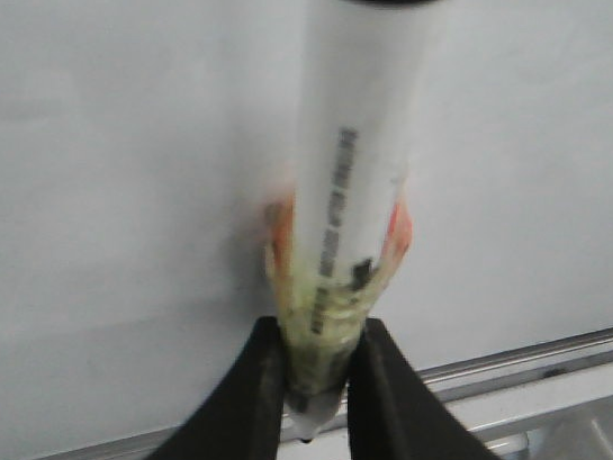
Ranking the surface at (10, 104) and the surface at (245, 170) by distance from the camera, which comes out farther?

The surface at (245, 170).

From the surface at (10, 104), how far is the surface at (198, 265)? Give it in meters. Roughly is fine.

0.05 m.

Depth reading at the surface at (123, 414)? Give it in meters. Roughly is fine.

0.16 m.

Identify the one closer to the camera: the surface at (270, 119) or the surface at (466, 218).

The surface at (270, 119).

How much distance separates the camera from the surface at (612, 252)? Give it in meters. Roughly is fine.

0.16 m.

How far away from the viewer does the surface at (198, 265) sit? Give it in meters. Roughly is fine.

0.12 m.

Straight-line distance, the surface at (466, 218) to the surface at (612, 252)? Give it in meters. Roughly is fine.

0.06 m.

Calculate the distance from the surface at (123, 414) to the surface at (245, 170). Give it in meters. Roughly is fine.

0.09 m.

